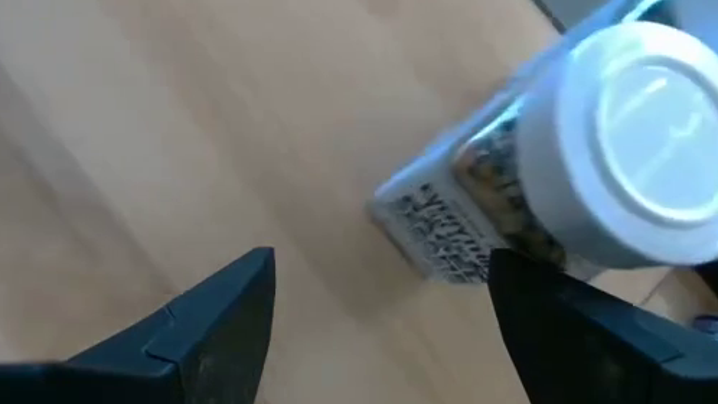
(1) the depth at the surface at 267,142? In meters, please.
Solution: 0.174
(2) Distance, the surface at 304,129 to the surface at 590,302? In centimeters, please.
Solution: 12.4
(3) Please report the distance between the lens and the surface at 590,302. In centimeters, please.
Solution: 7.8
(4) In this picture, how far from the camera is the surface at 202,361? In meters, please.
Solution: 0.064
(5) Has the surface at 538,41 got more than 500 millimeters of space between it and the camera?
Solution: nope
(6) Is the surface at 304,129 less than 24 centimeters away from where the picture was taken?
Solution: yep
